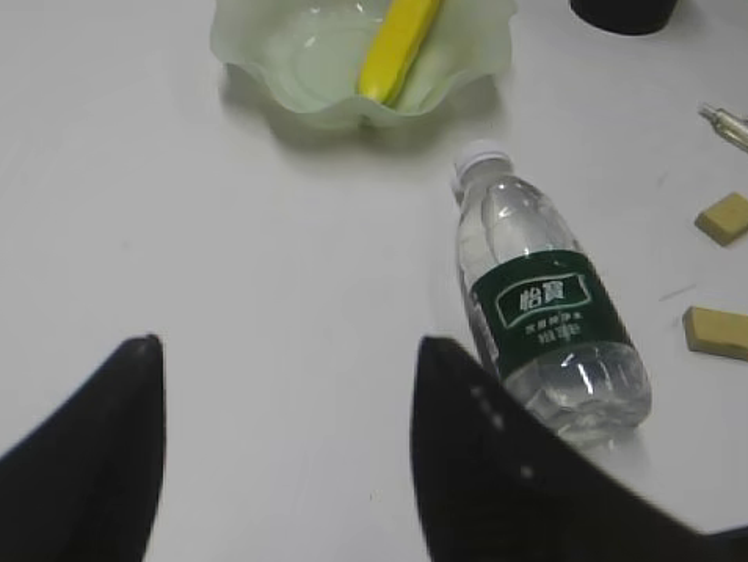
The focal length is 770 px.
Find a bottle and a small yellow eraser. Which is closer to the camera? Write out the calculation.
Bottle: pixel (543, 316), depth ≈ 36.2 cm
Small yellow eraser: pixel (714, 332), depth ≈ 40.3 cm
Compare the depths: 36.2 < 40.3
Closer: bottle
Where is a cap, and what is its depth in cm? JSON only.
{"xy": [480, 151], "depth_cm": 45.6}
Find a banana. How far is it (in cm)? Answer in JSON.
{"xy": [417, 0], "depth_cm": 54.5}
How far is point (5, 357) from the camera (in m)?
0.40
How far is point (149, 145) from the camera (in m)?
0.51
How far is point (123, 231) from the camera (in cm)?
45.5
